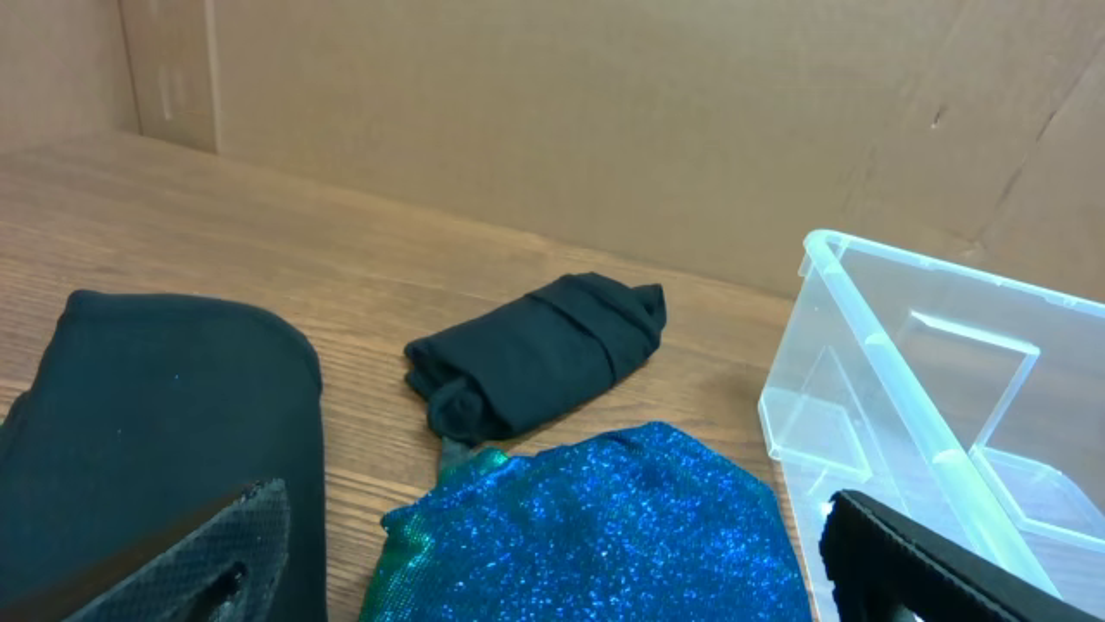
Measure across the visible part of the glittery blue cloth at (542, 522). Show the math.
True span ~ 17.8 cm
Edge pixels: (382, 523), (780, 521)
Span in pixels = sqrt((780 - 382)**2 + (523 - 521)**2) = 398 px
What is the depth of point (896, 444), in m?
0.23
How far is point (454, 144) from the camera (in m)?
0.59
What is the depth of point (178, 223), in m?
0.47
